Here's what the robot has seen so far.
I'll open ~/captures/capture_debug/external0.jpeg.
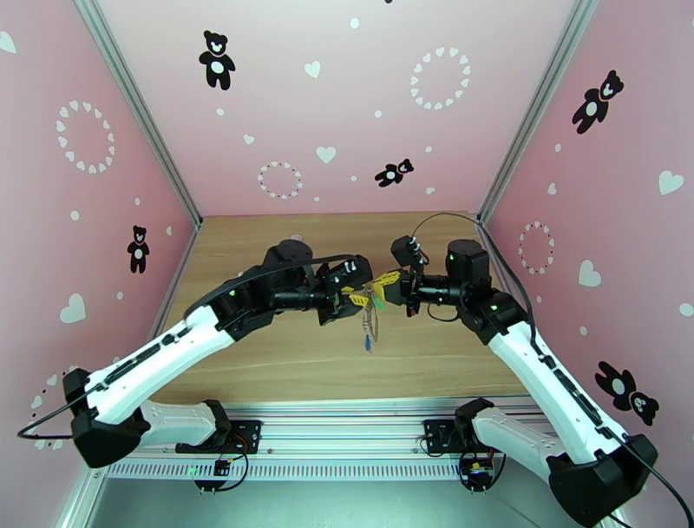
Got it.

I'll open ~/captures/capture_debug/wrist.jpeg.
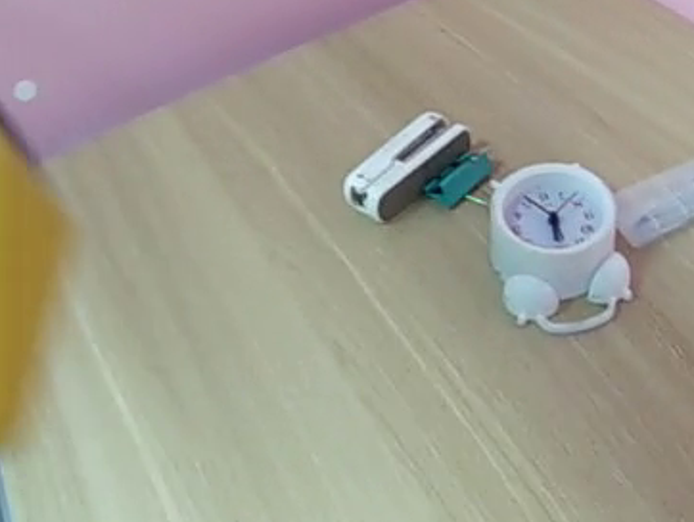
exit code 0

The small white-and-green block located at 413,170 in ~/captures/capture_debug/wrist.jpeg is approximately 5 cm in width.
